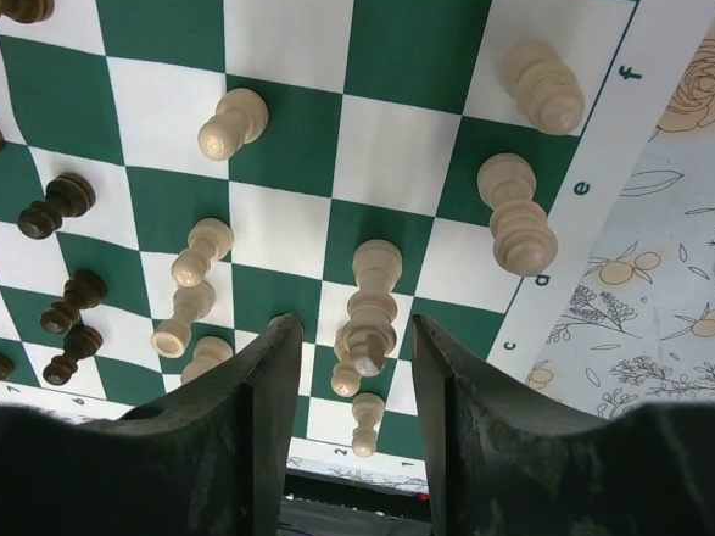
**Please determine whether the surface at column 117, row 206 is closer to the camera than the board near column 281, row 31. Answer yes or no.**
no

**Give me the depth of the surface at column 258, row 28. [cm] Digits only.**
13.9

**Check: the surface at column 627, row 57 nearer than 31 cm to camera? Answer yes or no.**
yes

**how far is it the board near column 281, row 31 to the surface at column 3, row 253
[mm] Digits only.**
161

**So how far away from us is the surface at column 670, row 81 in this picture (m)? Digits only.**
0.134

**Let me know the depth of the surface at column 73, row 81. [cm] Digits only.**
15.5

